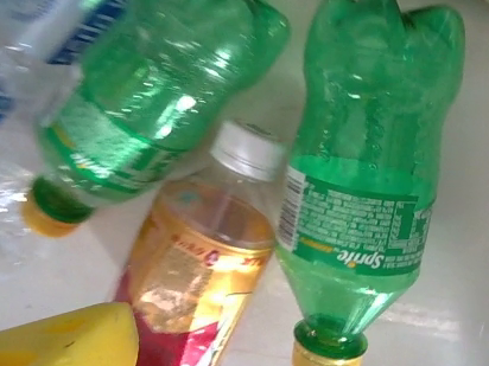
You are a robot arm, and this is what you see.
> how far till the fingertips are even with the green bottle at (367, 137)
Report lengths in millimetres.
~85 mm
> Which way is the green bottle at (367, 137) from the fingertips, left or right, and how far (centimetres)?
1.8 cm to the right
